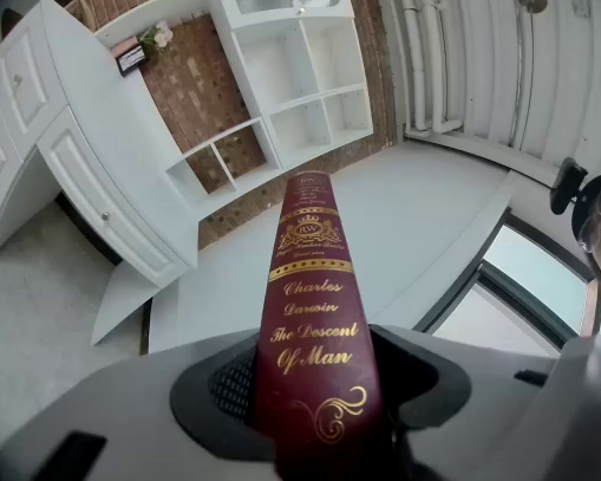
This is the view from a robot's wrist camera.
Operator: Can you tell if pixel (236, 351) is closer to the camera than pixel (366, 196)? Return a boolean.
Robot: True
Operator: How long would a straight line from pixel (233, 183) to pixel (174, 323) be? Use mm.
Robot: 847 millimeters
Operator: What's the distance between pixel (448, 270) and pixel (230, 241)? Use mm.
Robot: Close to 1257 millimeters.
